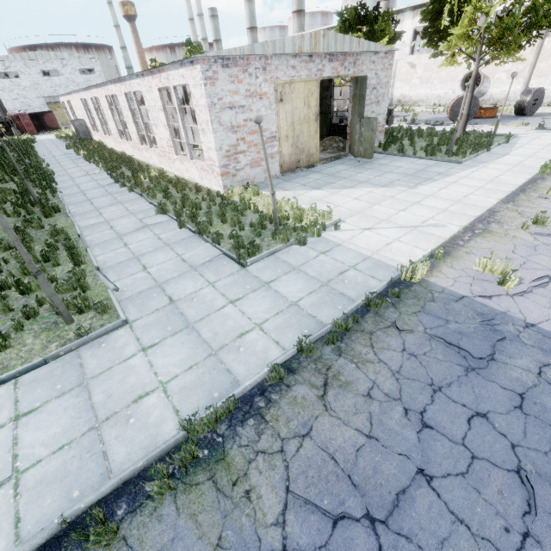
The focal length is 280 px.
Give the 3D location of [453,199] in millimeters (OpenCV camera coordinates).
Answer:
(6544, -2805, 10141)

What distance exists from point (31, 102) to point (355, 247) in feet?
243

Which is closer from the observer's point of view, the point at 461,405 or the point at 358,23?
the point at 461,405

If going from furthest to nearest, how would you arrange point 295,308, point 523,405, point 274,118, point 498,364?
point 274,118 → point 295,308 → point 498,364 → point 523,405

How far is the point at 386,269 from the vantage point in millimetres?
6844

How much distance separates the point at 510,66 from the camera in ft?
89.7

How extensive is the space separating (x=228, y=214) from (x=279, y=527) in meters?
9.34

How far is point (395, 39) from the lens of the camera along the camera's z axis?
20969 millimetres

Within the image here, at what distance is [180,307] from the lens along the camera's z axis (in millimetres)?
6273

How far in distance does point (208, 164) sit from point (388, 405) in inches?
481

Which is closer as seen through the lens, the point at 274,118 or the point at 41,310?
the point at 41,310

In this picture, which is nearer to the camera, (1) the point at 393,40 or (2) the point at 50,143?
(1) the point at 393,40

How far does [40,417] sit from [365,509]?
4886 millimetres

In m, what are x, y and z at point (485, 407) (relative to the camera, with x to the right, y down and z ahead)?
(3.00, 1.88, 3.92)

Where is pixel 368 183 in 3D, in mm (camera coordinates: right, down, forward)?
(4141, -4103, 12328)

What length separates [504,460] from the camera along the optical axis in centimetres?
339

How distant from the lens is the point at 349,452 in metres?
3.59

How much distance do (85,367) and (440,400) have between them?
19.8ft

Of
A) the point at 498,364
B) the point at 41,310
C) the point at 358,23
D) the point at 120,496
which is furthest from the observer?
the point at 358,23

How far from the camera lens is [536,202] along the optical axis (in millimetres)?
9336

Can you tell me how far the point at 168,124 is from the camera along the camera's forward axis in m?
14.6

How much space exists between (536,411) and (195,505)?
4696 mm

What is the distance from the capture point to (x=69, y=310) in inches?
254
